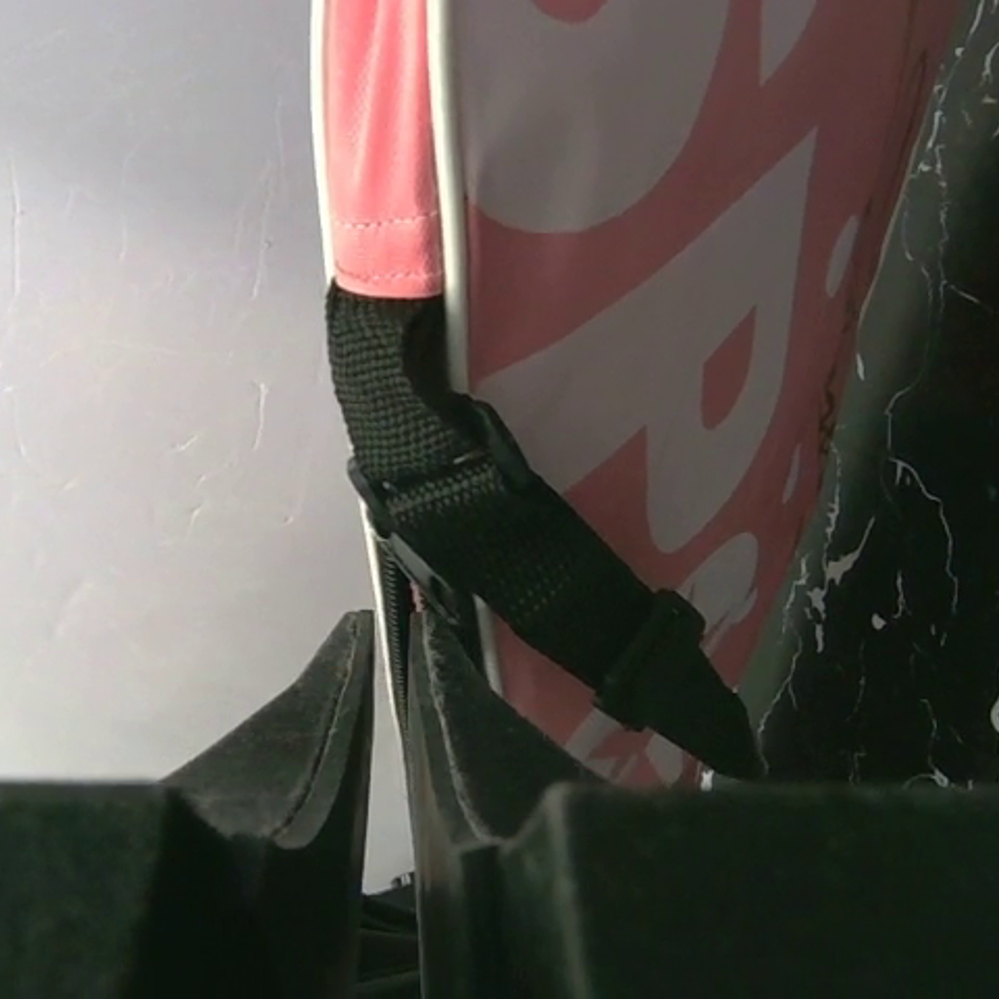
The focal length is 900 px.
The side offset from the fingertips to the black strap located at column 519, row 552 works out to 2.0 cm right.
